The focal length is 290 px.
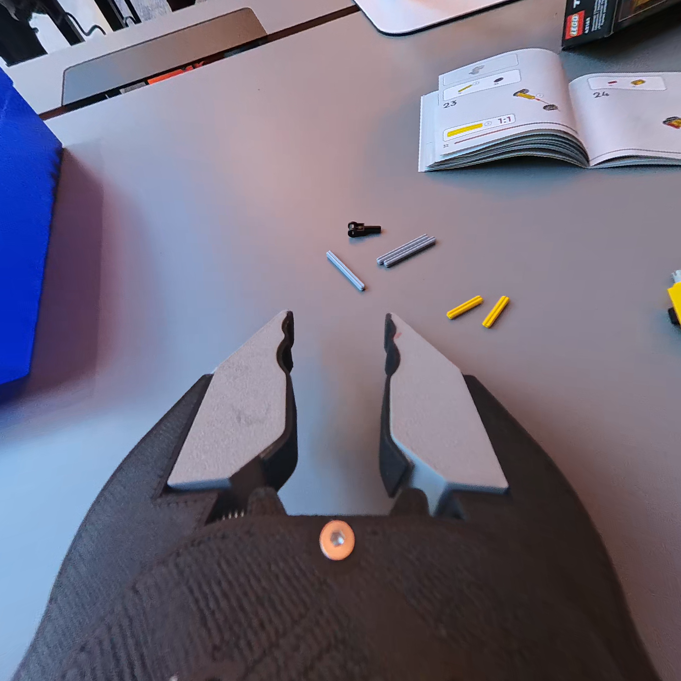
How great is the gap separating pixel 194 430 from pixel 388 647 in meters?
0.060

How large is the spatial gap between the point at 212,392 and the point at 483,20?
45.3 cm

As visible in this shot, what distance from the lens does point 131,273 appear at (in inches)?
8.57

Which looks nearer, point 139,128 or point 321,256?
point 321,256

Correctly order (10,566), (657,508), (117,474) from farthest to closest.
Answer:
(10,566) > (657,508) > (117,474)

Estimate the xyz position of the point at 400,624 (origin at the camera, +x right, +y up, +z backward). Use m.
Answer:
(0.009, -0.041, -0.041)

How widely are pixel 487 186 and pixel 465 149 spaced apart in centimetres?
3.1

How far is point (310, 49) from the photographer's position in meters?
0.319

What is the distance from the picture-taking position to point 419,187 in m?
0.219

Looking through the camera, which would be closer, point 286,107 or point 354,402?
point 354,402

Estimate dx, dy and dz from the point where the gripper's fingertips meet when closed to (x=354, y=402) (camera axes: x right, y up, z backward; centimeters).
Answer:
(0.8, -5.0, -0.8)

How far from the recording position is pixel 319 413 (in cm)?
16.1

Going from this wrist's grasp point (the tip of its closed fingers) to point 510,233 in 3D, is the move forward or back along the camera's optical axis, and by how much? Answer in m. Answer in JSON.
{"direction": "forward", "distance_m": 0.041}

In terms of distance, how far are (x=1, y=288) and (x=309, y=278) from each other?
0.663ft

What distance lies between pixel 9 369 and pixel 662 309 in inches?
15.36

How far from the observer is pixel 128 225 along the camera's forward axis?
0.785ft

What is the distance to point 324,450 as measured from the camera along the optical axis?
6.00 inches

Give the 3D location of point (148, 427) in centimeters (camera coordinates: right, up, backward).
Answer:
(-11.3, -5.1, -16.8)

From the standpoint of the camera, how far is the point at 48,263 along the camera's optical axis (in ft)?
0.762

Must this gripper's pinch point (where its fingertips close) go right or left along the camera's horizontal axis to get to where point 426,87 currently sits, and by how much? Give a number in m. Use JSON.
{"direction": "right", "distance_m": 0.081}

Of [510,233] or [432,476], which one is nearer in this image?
[432,476]

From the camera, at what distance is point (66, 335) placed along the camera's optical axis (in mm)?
202

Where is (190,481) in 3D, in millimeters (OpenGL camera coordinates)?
(-33, -31, -62)

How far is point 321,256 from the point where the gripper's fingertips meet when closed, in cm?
7.0

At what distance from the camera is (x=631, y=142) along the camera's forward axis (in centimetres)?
20.1

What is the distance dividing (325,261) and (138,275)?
0.143m

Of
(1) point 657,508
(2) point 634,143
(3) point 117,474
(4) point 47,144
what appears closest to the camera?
(3) point 117,474
